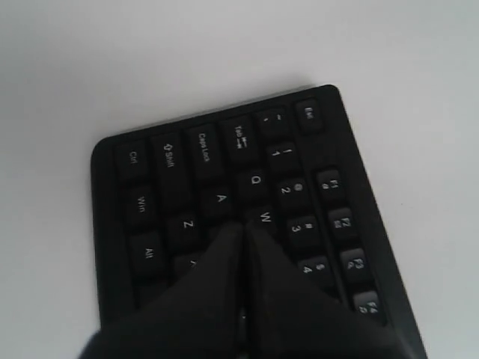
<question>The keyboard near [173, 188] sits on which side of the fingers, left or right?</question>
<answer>left</answer>
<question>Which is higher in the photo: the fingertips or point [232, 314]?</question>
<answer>the fingertips</answer>
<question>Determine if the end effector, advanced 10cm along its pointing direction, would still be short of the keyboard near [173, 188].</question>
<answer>no</answer>
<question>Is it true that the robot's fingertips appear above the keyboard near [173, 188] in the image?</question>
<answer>no</answer>
